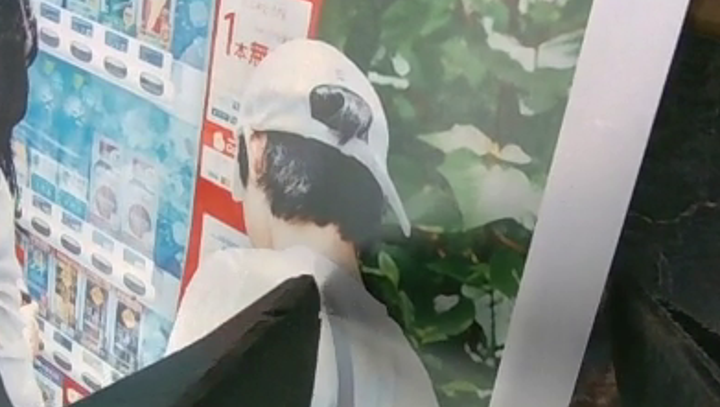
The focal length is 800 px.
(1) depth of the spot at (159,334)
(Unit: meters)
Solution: ~0.193m
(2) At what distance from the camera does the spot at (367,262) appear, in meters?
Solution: ~0.150m
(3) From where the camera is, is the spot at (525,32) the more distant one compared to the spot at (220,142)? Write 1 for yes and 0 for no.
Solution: 0
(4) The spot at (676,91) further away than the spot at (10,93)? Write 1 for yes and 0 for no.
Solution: 0
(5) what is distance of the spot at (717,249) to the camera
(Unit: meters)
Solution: ~0.136m
